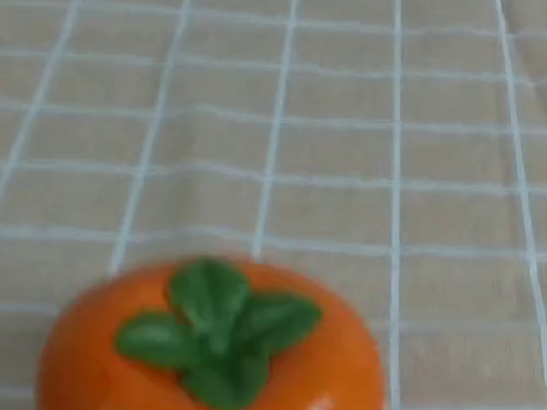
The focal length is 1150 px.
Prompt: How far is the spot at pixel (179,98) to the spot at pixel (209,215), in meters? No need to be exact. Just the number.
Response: 0.08

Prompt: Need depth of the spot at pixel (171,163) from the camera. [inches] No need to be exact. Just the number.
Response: 17

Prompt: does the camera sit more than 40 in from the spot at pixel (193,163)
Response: no

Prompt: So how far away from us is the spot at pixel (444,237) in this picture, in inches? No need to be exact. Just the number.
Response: 16

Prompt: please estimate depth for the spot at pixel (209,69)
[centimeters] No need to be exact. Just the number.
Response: 50

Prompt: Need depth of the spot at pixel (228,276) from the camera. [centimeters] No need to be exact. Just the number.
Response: 30

